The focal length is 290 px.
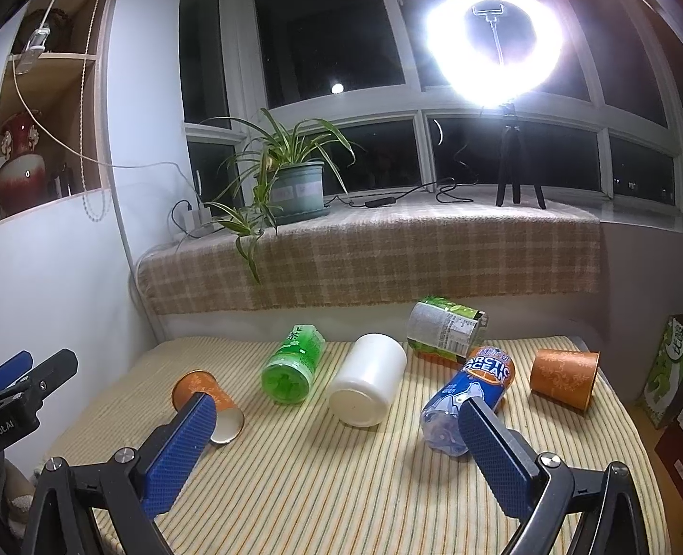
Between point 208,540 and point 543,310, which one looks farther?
point 543,310

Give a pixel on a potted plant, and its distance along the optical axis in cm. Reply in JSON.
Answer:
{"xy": [292, 188], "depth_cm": 57.6}

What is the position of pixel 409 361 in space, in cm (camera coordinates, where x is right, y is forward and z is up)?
(10.1, 41.4, -12.3)

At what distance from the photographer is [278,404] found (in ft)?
1.180

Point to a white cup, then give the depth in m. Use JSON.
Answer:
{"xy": [368, 381], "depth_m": 0.290}

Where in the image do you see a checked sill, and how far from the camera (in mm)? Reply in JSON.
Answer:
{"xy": [380, 258], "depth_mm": 453}

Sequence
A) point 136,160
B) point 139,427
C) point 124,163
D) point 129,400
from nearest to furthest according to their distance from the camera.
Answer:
point 139,427, point 129,400, point 124,163, point 136,160

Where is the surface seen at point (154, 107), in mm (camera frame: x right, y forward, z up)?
(-527, 613, 509)

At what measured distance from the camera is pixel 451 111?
1007mm

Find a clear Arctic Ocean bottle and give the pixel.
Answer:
(470,381)

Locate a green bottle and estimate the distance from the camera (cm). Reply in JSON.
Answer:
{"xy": [293, 370], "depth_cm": 34.0}

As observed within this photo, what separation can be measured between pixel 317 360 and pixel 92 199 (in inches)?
23.95

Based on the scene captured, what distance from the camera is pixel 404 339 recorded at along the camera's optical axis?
493 mm

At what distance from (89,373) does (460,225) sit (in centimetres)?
76.3

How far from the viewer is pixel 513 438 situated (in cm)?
7.0

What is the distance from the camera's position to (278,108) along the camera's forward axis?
1.134m

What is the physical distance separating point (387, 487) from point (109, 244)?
710mm

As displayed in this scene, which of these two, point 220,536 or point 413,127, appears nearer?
point 220,536

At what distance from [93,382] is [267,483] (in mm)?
497

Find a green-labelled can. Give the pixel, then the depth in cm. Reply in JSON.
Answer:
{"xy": [447, 328], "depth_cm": 36.5}

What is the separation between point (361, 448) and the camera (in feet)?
0.901

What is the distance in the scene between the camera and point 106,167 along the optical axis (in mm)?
492

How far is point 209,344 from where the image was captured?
55.3 cm
